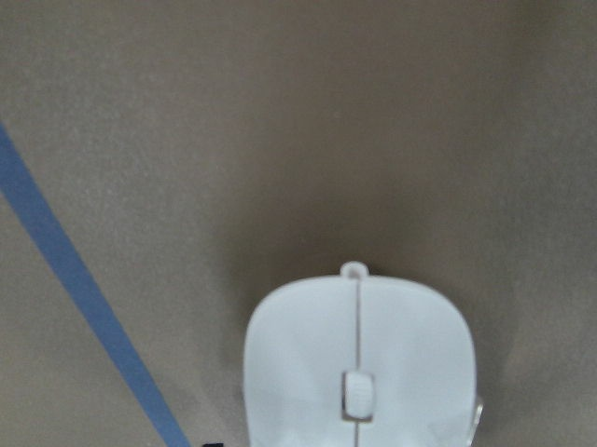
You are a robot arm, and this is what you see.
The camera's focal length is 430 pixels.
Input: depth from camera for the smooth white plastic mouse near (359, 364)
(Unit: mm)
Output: 108 mm.
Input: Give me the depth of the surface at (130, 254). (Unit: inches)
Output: 4.4 in.
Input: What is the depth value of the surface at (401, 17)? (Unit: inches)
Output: 3.0 in.
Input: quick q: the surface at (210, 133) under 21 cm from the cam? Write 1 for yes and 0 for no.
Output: 1
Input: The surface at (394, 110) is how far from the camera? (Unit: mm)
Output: 85 mm.
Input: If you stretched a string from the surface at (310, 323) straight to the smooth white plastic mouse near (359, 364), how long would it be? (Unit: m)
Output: 0.017 m.
